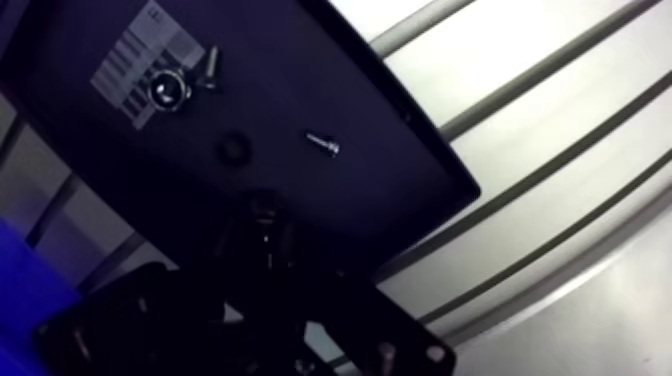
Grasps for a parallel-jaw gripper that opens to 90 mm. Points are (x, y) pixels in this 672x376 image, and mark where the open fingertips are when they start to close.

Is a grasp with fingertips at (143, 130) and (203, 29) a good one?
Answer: Yes

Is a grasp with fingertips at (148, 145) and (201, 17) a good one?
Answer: Yes

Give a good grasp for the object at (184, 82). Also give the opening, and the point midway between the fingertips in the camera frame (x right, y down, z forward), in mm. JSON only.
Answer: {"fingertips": [[156, 45], [196, 126]], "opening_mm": 40, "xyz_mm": [-66, -48, 149]}

